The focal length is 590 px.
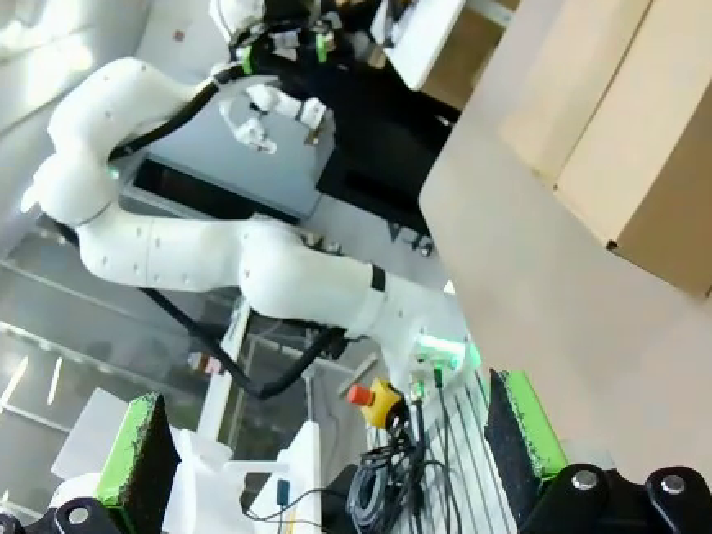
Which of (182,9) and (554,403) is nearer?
(554,403)

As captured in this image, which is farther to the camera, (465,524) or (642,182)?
(465,524)

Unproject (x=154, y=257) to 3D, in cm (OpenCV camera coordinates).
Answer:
(-28.7, -1.2, 82.2)

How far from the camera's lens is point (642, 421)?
1.319 ft

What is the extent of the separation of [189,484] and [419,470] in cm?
44.0

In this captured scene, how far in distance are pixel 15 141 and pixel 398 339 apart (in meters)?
3.612

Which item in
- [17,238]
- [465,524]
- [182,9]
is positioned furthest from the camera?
[182,9]

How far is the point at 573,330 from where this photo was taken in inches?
20.63

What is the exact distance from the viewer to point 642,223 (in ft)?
1.135

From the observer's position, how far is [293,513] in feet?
3.511

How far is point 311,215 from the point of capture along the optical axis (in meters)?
5.801

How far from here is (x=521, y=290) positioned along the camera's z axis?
2.071 feet

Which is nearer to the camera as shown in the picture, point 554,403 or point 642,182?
point 642,182

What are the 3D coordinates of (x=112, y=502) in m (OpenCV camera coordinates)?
(-0.047, 0.046, 0.104)

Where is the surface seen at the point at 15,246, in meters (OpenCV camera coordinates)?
(-2.536, -0.147, 3.971)

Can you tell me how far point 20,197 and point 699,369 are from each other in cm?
455.3

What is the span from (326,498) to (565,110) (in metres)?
0.950

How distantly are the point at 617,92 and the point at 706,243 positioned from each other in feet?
0.404

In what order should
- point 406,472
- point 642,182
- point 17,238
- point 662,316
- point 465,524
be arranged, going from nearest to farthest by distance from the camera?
point 642,182
point 662,316
point 465,524
point 406,472
point 17,238

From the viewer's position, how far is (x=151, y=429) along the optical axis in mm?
126

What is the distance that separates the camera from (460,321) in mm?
951

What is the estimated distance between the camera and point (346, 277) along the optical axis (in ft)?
2.877

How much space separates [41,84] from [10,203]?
3.020 feet
